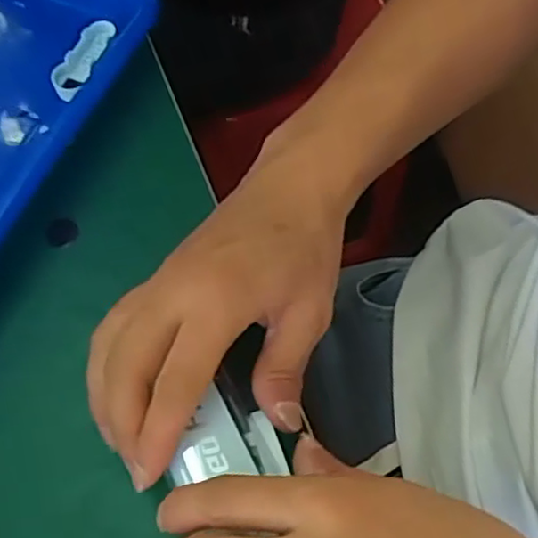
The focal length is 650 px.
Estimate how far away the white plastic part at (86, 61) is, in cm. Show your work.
Edge pixels: (110, 22), (56, 94)
Actual span ≈ 4.7 cm
Apparent span = √((110 − 56)² + (94 − 22)²) = 90 px
Depth = focal length × actual span / apparent span = 650 × 4.7 / 90 = 33.9 cm
